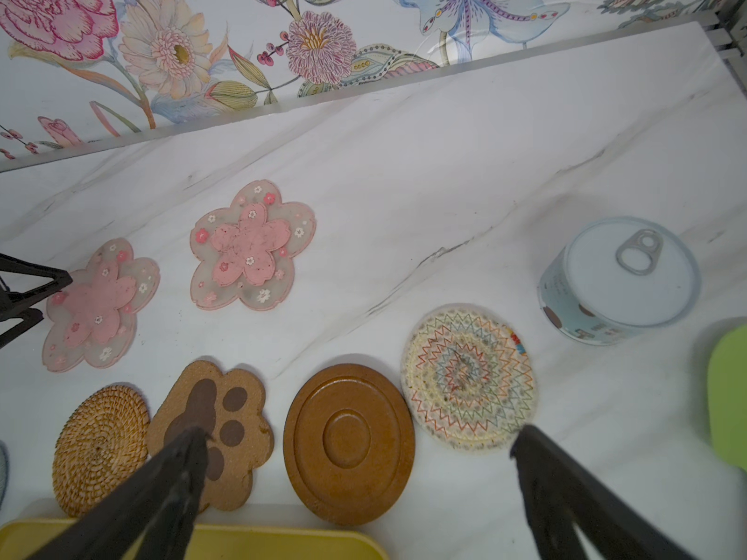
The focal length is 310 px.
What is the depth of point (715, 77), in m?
0.301
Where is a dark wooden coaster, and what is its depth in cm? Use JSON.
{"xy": [347, 437], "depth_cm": 25.8}
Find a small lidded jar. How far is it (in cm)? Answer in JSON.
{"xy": [619, 281], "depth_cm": 20.4}
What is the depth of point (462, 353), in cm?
26.0
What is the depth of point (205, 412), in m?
0.291
